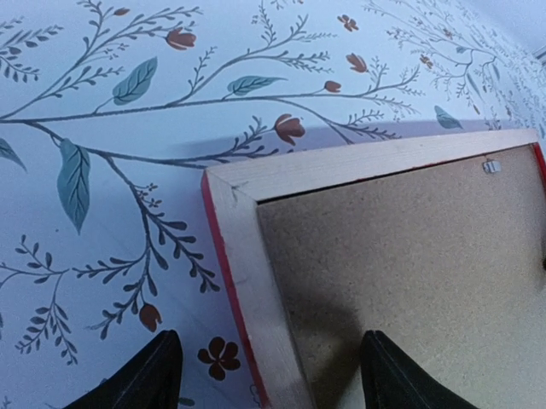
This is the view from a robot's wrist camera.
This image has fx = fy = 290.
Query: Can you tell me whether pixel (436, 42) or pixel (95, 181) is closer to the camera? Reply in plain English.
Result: Pixel (95, 181).
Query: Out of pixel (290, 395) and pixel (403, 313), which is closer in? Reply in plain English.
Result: Should be pixel (290, 395).
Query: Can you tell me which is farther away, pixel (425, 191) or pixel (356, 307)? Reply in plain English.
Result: The more distant is pixel (425, 191).
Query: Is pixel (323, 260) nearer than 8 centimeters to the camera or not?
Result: no
